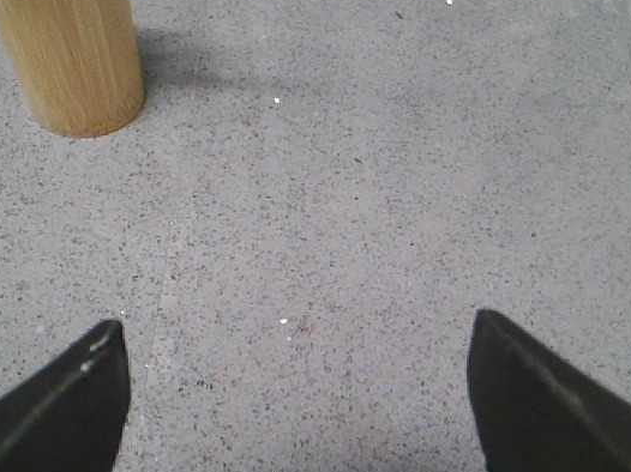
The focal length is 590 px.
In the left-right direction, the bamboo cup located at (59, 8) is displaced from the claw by 0.134 m left.
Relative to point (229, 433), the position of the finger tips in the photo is higher.
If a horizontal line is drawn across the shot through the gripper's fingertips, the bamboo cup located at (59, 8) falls above it.
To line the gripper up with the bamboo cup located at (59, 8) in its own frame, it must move 0.054 m up.
